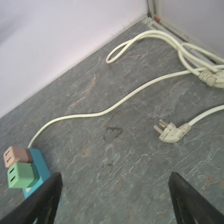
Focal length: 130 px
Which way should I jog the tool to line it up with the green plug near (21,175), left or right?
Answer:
left
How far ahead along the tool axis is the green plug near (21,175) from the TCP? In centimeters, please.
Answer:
10.1 cm
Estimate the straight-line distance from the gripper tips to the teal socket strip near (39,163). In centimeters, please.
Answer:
28.2 cm
